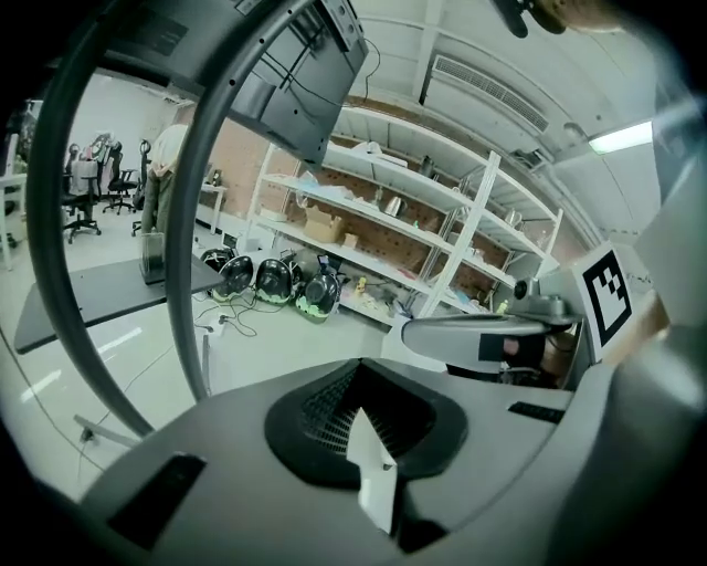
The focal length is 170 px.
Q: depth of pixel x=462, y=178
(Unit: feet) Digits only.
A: 5.3
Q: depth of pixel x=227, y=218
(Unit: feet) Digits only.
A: 7.3
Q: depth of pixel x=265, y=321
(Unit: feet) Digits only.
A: 3.7
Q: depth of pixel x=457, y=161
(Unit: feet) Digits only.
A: 4.3
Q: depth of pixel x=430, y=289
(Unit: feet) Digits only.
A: 4.7
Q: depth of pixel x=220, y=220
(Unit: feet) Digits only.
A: 7.3
